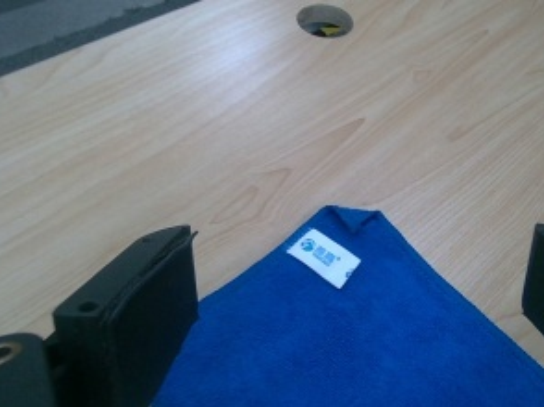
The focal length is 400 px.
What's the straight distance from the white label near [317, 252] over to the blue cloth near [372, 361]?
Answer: ~62 millimeters
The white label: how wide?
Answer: Maybe 18 millimeters.
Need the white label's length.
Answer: Roughly 33 millimeters at its longest.
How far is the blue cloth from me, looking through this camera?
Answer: I'd say 196 millimeters.
